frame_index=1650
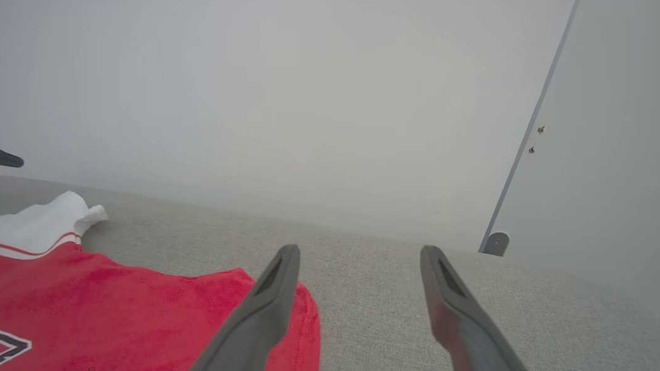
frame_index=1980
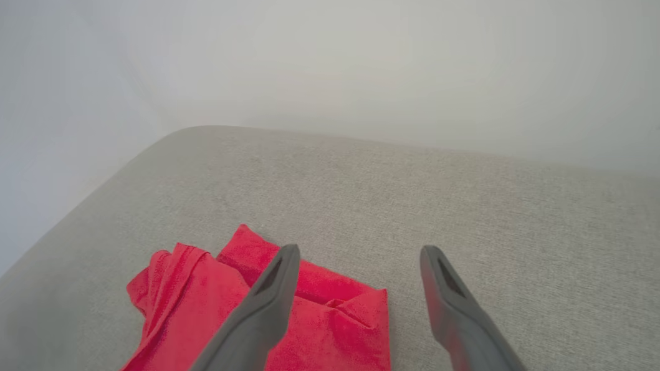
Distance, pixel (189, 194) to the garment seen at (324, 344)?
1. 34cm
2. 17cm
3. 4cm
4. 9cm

1

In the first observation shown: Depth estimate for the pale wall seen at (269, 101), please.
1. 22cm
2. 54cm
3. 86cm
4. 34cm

2

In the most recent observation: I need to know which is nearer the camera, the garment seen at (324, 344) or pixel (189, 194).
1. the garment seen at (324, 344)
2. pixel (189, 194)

1

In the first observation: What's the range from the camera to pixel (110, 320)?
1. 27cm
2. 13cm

1

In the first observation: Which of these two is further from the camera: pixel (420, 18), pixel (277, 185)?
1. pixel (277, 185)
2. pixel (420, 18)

1

